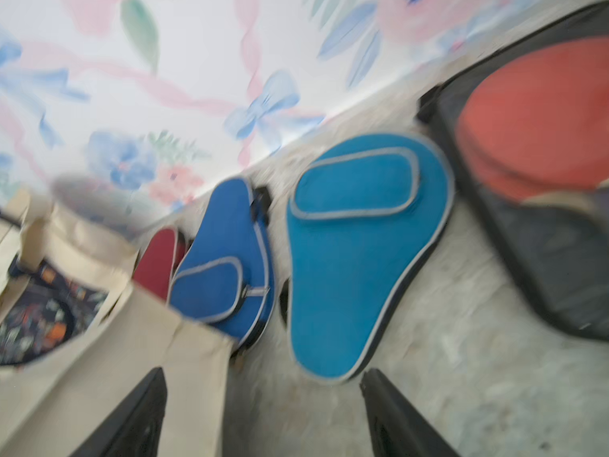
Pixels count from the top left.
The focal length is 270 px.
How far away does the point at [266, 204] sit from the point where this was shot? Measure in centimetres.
About 47.3cm.
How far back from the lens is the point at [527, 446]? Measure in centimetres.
Somewhere near 21.9cm.
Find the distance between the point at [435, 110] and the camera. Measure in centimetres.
Maybe 37.2cm.
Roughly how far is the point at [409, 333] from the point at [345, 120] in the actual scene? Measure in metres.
~0.306m
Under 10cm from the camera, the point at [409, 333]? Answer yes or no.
No.
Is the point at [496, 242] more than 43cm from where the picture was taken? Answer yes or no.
No.
